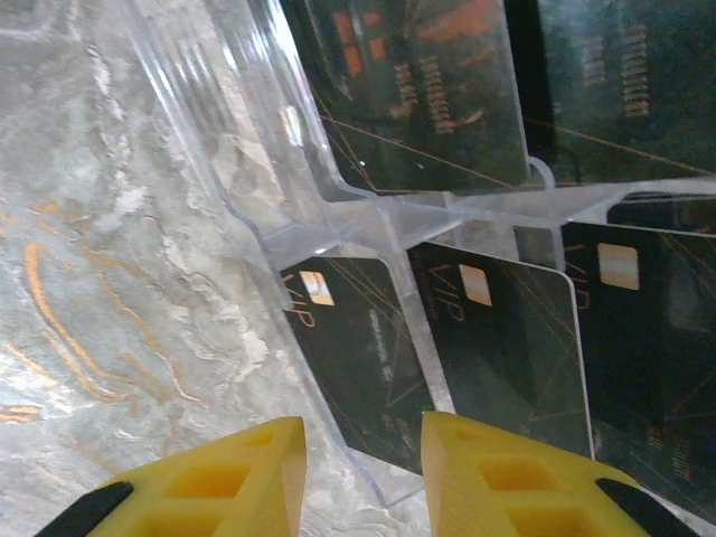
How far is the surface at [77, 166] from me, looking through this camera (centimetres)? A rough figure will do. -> 11 centimeters.
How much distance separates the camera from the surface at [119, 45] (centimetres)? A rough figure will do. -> 11 centimeters.
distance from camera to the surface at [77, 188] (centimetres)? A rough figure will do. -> 12 centimeters.
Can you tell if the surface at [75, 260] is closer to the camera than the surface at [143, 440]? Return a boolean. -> True
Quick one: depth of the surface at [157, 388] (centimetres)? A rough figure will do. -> 14 centimeters.
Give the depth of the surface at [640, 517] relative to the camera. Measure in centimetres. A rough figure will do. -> 5 centimeters.
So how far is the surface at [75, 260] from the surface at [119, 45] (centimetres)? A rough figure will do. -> 6 centimeters.
